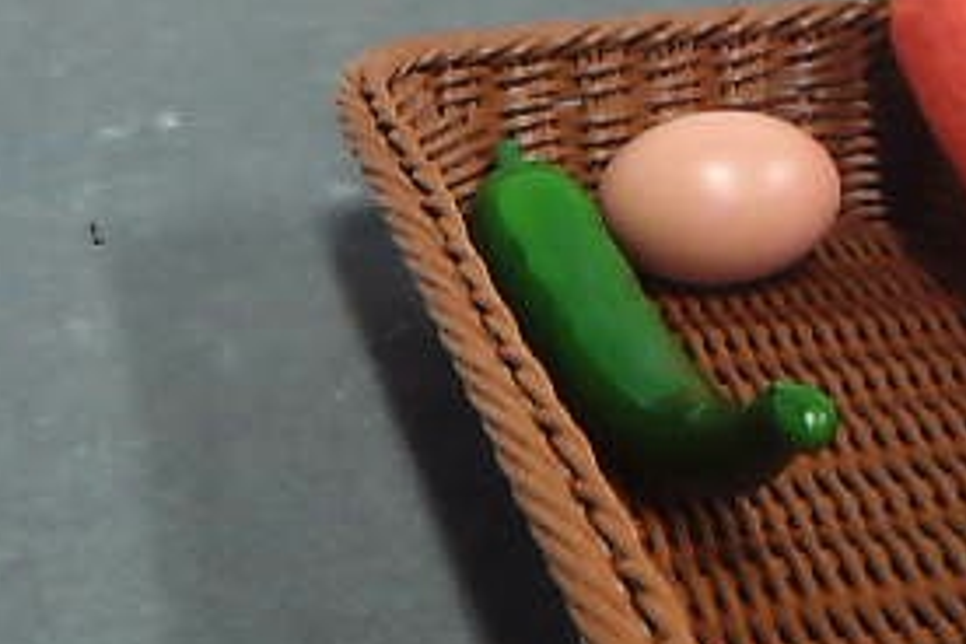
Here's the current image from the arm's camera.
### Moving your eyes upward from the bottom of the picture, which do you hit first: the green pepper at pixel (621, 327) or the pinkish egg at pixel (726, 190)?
The green pepper

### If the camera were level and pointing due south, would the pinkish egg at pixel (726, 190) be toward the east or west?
West

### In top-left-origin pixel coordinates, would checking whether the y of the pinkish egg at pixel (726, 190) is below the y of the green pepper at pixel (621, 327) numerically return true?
Yes

